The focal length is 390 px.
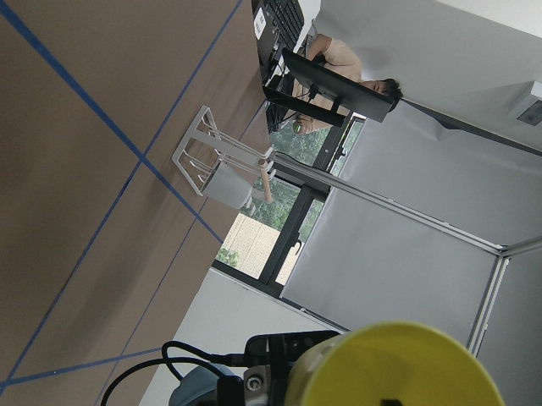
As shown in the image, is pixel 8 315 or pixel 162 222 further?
pixel 162 222

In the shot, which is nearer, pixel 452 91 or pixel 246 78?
pixel 246 78

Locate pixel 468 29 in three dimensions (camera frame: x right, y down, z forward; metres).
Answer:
(1.075, -0.961, 2.137)

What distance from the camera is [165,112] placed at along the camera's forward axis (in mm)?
679

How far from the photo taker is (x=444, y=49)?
7.699 feet

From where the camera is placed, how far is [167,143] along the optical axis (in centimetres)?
73.0

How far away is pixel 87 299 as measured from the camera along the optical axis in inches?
27.48

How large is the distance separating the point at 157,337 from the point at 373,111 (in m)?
0.94

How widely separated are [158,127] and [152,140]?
26 mm

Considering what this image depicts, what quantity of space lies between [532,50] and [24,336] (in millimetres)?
2512

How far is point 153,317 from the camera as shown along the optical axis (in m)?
1.07

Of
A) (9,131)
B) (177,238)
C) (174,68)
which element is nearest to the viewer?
(9,131)

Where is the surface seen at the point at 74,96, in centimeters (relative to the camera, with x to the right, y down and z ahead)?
(-23.5, -13.1, 46.9)

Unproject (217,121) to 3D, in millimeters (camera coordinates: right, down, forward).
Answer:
(-125, -194, 909)

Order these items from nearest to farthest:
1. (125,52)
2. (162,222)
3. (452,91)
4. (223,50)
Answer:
(125,52), (223,50), (162,222), (452,91)

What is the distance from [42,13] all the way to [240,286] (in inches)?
89.98

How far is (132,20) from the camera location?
0.51 m

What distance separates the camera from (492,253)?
1.38 m

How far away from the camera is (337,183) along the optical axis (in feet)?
4.81

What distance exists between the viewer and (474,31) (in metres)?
2.13

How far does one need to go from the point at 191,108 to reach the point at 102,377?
2.134 feet

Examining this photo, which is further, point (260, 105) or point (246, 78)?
point (260, 105)

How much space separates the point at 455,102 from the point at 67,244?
2.81 meters
